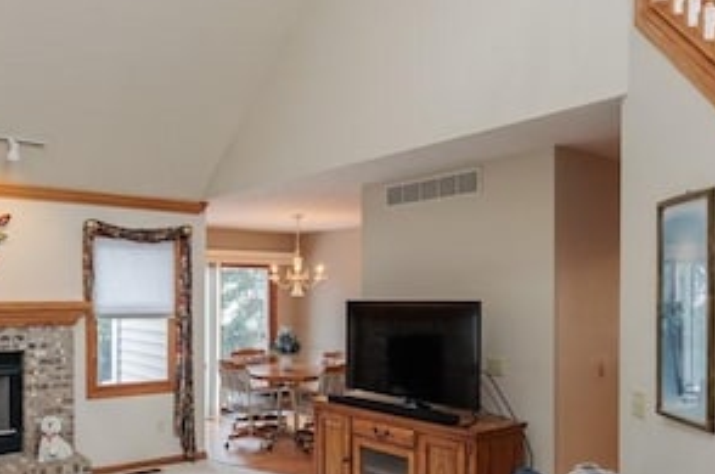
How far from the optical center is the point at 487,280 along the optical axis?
15.8 feet

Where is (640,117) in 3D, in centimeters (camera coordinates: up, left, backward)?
(48, -114, -324)

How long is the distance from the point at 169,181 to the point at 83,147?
0.95m

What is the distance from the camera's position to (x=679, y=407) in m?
2.88

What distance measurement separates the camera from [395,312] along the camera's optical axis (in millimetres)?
4677

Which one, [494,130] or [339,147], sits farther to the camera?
[339,147]

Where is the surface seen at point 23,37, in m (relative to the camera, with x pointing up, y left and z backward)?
(1.30, 2.17, -3.98)

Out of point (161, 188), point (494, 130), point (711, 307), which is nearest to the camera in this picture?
point (711, 307)

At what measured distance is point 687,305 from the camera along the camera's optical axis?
2890mm

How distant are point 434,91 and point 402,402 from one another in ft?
6.79

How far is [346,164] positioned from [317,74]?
725 millimetres

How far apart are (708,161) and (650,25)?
0.72 meters

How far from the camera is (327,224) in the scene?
8.48m

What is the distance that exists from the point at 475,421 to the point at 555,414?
523 mm

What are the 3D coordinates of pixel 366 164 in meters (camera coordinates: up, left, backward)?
(0.48, 0.00, -4.62)

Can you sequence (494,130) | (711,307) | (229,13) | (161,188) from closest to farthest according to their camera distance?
(711,307) < (494,130) < (229,13) < (161,188)

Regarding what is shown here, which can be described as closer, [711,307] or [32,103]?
[711,307]

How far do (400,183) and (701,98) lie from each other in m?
2.69

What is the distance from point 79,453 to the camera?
498 cm

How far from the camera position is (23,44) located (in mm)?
4021

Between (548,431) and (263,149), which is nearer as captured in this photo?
(548,431)

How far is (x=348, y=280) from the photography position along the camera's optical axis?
28.4ft

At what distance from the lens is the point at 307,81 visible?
494 cm
